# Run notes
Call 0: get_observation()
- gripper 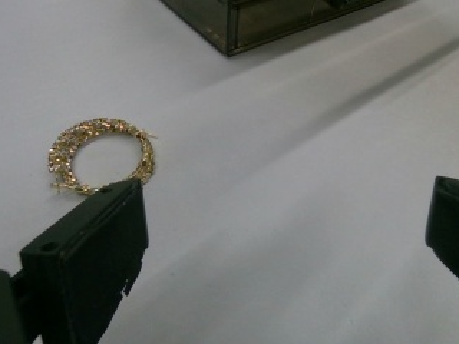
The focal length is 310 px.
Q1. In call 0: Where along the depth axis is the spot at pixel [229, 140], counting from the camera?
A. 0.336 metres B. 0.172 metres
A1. B.

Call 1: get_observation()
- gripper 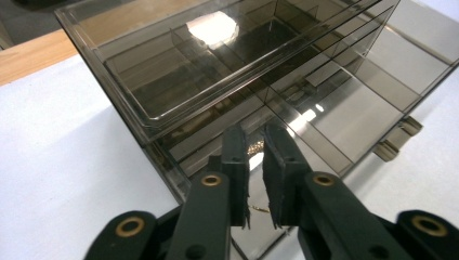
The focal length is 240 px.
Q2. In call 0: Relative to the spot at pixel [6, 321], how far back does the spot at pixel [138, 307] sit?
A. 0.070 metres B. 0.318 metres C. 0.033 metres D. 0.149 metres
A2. A.

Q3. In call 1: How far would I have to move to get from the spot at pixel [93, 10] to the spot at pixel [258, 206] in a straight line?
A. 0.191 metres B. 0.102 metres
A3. A.

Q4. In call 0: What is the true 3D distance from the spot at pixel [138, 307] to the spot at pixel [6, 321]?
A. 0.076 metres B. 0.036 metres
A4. A.

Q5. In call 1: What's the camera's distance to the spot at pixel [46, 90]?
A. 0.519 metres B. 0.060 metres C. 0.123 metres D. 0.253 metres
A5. D.

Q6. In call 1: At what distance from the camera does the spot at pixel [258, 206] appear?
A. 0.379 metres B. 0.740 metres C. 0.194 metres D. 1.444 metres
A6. C.

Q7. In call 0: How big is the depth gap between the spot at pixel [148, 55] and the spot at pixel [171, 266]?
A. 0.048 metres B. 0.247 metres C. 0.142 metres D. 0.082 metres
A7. D.

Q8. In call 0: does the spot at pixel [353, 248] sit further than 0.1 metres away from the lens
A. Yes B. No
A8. A.

